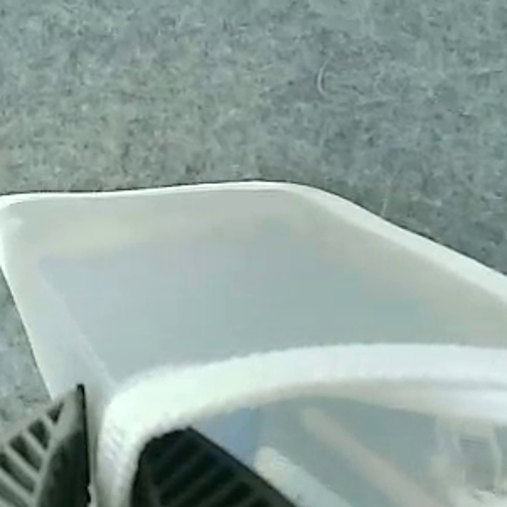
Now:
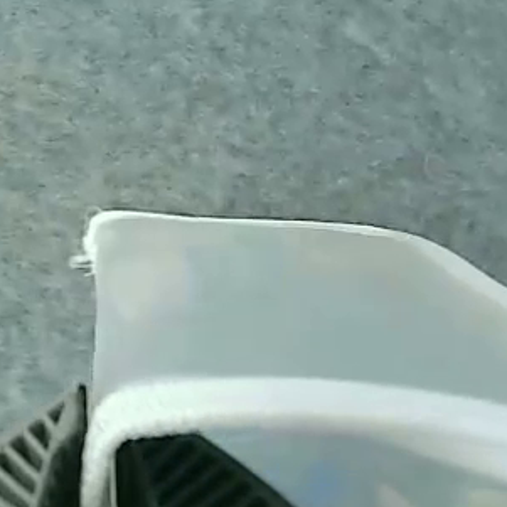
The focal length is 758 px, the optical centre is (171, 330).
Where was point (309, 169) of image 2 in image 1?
[202, 105]
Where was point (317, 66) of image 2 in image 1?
out of view
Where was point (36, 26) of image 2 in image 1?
out of view
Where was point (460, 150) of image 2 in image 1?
[352, 65]
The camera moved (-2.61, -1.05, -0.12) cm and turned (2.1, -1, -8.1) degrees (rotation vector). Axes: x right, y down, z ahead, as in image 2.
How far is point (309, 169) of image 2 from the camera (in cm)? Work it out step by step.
Match in image 1: (202, 105)
Lens distortion: small
With the camera's turn undone = (202, 105) rotated by (-2.1, 1, 8.1) degrees = (244, 142)
Parallax in x = 244 - 309 = -65 px
Pixels from centre = 244 - 171 = 73 px
Depth = (focal length * move right - pixels from centre * move ahead) / parallax = (758 * (-2.61) - 73 * (-0.12)) / (-65) = (-1978.38 - (-8.76)) / (-65) = -1969.62 / (-65) = 30.3 cm
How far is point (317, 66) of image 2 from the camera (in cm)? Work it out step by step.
Match in image 1: out of view, so can't triangulate
Depth ~ 31.8 cm
